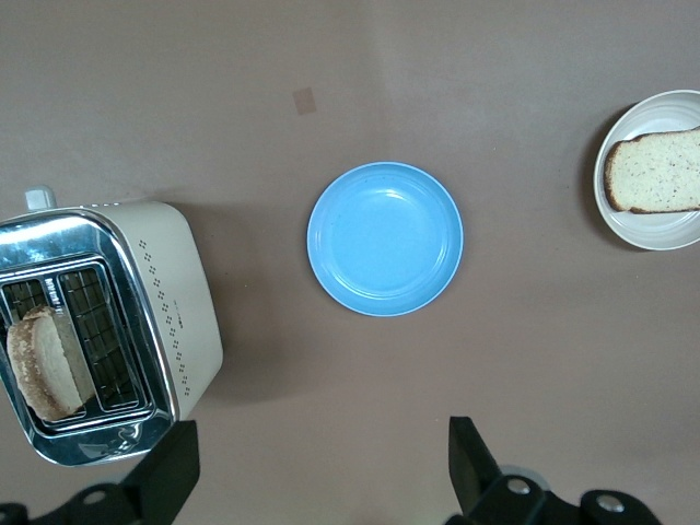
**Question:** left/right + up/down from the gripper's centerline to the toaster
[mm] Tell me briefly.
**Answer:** Approximately 204 millimeters to the left and 42 millimeters up.

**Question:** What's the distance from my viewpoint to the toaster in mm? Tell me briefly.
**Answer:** Somewhere near 381 millimeters.

